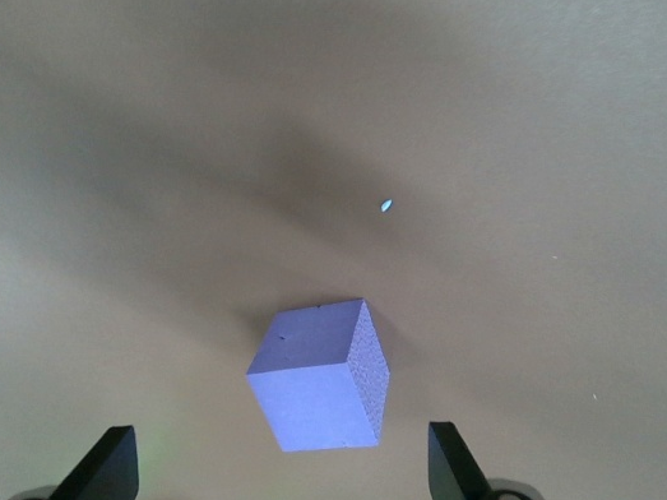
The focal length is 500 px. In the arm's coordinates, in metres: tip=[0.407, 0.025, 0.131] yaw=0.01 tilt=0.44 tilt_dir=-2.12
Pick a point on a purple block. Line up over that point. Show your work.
Purple block: pixel (319, 370)
Spot straight below the gripper: (351, 247)
Error right in the picture ≈ -0.005 m
Error up in the picture ≈ -0.041 m
Picture right, in the arm's axes = (cos(yaw), sin(yaw)) = (cos(0.01), sin(0.01)) = (1.000, 0.010)
Picture up, in the arm's axes = (-sin(yaw), cos(yaw)) = (-0.010, 1.000)
Move = error right * picture right + error up * picture up = -0.005 * (1.000, 0.010) + (-0.041) * (-0.010, 1.000) = (-0.005, -0.041) m
Goal = tip + move = (0.407, 0.025) + (-0.005, -0.041) = (0.402, -0.016) m
Distance to move = sqrt((-0.005)^2 + (-0.041)^2) = 0.041 m
Lined up already (within 0.02 m)? 0.041 >= 0.02, so no
